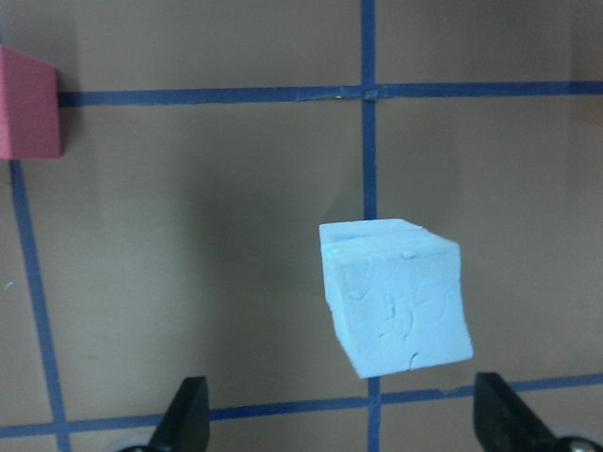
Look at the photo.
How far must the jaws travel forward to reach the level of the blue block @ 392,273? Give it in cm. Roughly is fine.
5 cm.
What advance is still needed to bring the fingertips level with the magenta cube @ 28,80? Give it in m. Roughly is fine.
0.11 m.
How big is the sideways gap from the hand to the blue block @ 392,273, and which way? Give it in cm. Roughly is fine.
3 cm to the right.
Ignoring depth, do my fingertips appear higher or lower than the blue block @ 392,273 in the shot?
Lower.
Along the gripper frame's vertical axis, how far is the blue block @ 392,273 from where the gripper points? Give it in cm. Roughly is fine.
3 cm up.
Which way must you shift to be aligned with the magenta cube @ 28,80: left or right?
Left.
